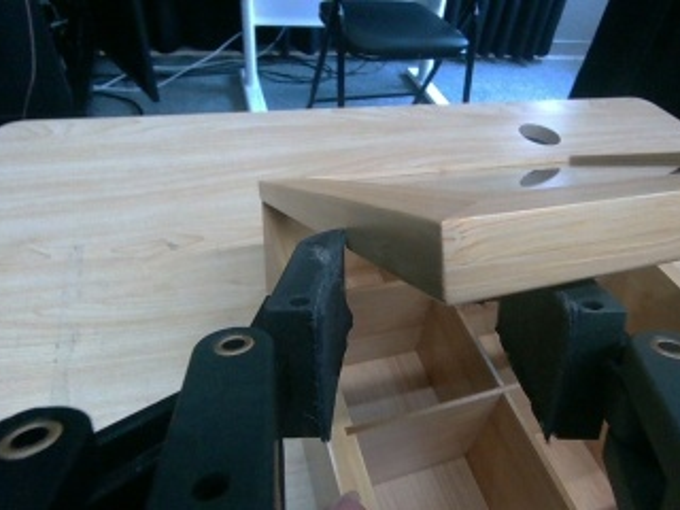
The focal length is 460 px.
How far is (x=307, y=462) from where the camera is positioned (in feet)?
0.772

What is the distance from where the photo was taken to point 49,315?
29.9 centimetres

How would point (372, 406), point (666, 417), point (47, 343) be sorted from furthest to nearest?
point (47, 343)
point (372, 406)
point (666, 417)

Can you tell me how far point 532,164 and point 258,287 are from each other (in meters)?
0.323

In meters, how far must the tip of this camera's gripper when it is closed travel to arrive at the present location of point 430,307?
0.147

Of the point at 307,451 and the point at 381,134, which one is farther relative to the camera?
the point at 381,134

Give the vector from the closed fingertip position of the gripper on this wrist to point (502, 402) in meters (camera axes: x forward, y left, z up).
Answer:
(0.085, -0.051, -0.058)

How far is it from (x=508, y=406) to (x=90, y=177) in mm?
372

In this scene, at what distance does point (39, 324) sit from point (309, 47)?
2.014 meters

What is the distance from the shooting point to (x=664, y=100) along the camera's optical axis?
1.338 m

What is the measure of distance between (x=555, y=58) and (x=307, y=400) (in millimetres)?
2844

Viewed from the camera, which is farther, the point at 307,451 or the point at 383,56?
the point at 383,56

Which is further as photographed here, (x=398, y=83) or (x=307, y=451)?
(x=398, y=83)

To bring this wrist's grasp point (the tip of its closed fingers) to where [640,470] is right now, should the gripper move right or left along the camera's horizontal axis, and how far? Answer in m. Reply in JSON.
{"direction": "right", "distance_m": 0.022}

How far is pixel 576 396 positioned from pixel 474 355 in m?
0.147

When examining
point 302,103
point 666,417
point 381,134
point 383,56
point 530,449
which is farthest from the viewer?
point 302,103

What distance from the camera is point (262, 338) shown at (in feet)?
0.243

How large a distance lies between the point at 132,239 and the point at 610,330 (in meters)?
0.343

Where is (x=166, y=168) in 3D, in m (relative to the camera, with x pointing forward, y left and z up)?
(0.418, 0.150, 0.075)

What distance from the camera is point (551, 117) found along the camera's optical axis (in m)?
0.560

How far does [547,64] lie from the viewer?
7.669ft

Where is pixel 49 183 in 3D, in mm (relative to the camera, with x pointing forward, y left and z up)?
(392, 231, 57)

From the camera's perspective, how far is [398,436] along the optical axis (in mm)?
195

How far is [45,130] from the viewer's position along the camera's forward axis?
447mm

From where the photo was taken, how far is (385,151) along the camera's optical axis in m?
0.470

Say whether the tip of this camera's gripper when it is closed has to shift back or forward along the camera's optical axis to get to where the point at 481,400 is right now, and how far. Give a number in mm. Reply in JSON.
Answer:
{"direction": "forward", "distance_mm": 83}

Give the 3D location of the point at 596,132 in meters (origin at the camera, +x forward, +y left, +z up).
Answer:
(0.541, -0.317, 0.151)
